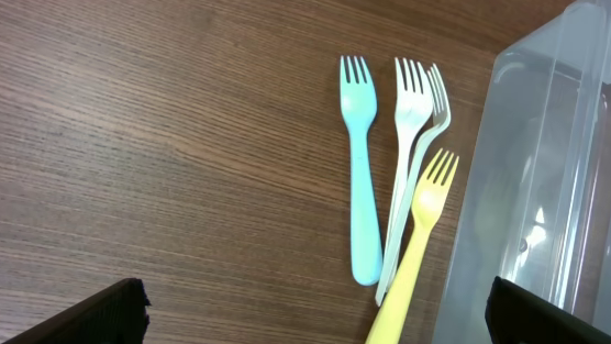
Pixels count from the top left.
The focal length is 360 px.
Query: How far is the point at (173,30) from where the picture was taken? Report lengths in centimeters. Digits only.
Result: 23.3
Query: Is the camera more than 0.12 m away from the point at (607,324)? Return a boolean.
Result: true
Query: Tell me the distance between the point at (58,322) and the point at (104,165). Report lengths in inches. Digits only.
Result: 6.7
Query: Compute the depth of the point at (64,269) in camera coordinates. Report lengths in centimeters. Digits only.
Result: 21.1
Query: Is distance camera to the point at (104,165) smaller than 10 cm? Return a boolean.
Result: false
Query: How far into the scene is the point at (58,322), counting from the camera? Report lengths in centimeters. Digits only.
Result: 7.0
